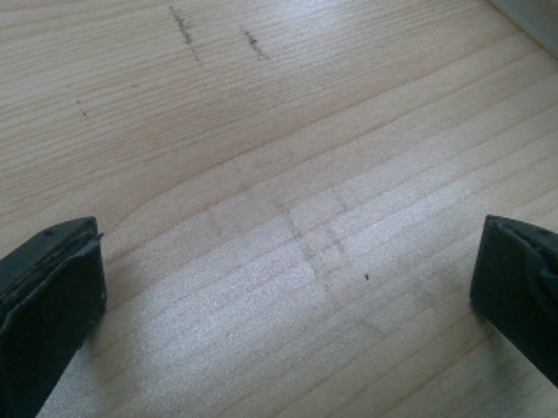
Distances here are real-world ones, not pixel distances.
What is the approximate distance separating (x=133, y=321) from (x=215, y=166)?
0.05m

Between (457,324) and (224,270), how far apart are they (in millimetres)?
61

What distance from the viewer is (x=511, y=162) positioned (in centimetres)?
12.1

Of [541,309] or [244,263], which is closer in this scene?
[541,309]

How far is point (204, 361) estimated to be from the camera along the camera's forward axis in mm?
90

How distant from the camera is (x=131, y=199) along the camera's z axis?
0.347 ft

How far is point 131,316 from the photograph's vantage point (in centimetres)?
9.2

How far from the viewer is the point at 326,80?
130 mm

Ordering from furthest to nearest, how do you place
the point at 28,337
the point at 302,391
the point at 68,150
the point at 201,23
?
1. the point at 201,23
2. the point at 68,150
3. the point at 302,391
4. the point at 28,337

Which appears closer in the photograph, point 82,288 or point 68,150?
point 82,288

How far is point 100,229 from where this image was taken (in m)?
0.10

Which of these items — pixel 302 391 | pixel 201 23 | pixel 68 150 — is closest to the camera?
pixel 302 391

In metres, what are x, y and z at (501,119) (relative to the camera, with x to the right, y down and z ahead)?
(0.071, -0.029, 0.128)

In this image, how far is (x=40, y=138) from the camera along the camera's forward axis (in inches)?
4.40

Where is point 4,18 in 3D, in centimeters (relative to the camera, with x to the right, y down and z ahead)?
(-10.4, -7.3, 13.3)

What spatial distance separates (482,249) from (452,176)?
37 mm

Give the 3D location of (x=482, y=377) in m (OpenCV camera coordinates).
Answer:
(0.048, 0.040, 0.094)

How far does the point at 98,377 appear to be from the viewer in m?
0.09

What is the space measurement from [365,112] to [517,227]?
0.06 m

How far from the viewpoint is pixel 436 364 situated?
0.09 meters

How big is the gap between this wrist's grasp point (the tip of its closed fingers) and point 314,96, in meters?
0.05

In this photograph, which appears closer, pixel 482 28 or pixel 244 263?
pixel 244 263

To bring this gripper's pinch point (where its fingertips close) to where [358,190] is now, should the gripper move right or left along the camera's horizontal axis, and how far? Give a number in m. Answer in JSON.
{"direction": "right", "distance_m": 0.022}

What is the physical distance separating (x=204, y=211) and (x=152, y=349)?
3.9 centimetres

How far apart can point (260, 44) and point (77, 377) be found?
11.9cm

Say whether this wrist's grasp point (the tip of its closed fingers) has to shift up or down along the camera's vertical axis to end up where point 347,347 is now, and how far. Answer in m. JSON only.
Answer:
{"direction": "down", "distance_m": 0.027}

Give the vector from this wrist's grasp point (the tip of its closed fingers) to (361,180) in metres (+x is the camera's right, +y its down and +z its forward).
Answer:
(0.023, -0.015, 0.001)
